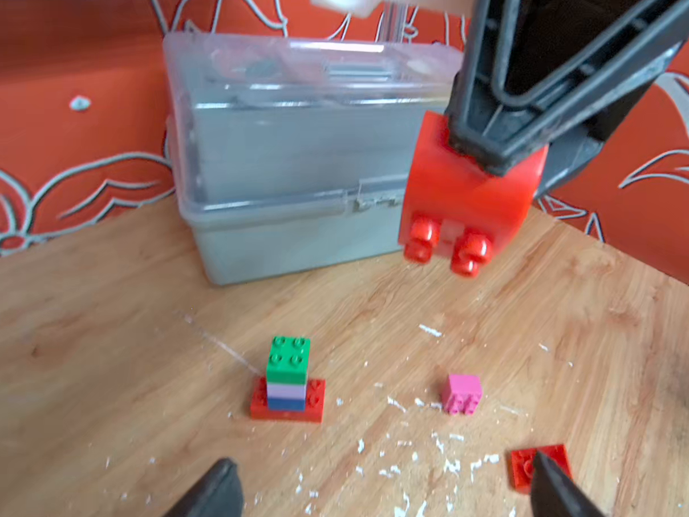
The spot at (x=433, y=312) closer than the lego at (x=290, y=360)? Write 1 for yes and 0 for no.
0
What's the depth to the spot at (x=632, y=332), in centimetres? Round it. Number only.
47
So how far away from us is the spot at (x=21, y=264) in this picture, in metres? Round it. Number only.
0.47
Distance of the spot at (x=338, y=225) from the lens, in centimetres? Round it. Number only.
46
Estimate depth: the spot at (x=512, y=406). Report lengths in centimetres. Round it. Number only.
38
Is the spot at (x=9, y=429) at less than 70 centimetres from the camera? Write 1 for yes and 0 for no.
1
